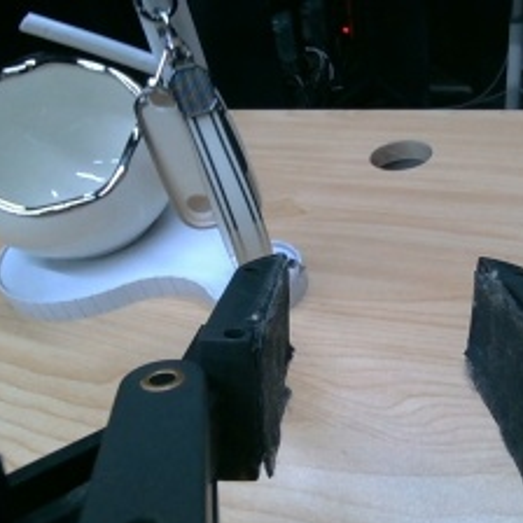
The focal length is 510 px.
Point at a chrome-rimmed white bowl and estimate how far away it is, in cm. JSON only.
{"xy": [54, 176], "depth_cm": 35.9}
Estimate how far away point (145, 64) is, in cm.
21.4
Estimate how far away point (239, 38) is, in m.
1.40
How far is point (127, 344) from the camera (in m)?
0.29
